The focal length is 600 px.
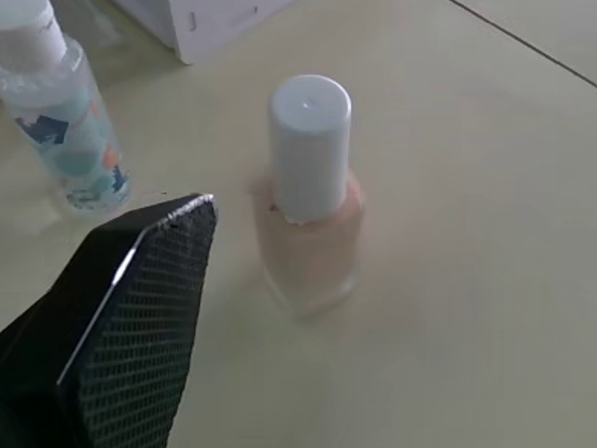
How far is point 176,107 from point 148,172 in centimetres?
4.1

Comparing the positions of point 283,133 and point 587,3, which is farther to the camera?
point 587,3

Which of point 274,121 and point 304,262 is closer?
point 274,121

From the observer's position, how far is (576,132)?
294mm

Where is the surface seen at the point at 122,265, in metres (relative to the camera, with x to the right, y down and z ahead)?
(-0.020, 0.005, 0.071)

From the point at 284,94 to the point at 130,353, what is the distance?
110 mm

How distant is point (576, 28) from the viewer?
0.334m

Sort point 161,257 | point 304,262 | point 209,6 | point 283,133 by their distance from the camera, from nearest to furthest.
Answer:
point 161,257 → point 283,133 → point 304,262 → point 209,6

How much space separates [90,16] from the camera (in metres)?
0.339

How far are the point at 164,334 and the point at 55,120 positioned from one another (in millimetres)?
164

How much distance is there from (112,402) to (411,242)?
20.5cm

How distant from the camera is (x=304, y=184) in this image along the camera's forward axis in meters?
0.182

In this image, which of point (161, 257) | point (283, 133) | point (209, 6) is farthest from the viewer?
point (209, 6)

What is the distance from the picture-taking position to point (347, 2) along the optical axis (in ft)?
1.147

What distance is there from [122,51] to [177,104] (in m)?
0.052

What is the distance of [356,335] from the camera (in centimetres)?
24.0

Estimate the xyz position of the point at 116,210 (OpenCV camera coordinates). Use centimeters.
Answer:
(-8.0, -0.7, 27.5)

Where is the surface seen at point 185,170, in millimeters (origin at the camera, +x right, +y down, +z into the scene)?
(-52, -25, 284)

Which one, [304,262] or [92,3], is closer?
[304,262]

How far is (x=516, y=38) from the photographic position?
33.3cm

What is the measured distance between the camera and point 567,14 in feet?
1.118

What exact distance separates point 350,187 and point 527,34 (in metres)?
0.202

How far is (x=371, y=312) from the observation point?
244mm
